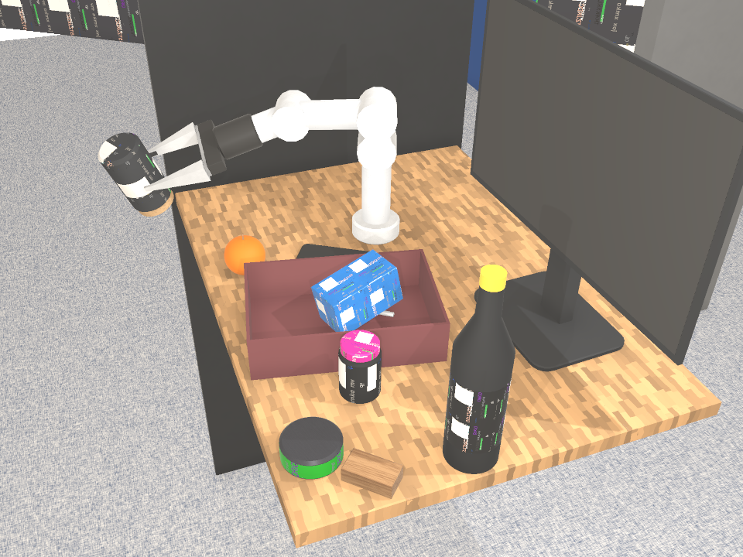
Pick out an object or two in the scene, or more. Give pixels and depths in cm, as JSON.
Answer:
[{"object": "bottle", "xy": [480, 381], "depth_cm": 91.9}, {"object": "can", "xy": [311, 448], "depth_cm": 100.5}]

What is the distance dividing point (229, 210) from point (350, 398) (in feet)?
1.941

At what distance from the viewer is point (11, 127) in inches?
151.93

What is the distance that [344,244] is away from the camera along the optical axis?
1.451 metres

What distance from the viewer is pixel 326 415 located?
1100mm

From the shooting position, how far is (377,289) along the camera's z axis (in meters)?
1.211

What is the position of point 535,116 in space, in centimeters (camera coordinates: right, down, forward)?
(24.7, -24.4, 116.6)

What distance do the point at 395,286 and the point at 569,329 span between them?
28.9 centimetres

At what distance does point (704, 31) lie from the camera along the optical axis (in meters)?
2.024

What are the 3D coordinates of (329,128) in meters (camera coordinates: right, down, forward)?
(-0.075, -0.267, 1.378)

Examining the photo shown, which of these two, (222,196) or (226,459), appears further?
(226,459)

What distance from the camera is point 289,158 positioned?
1.650m

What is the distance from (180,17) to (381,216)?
1.689 ft

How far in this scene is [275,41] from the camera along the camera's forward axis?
58.86 inches

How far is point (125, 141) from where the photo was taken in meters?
1.363

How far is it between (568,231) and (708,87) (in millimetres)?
1262

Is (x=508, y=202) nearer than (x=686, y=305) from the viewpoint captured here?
No

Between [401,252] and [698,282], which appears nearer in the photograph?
[698,282]
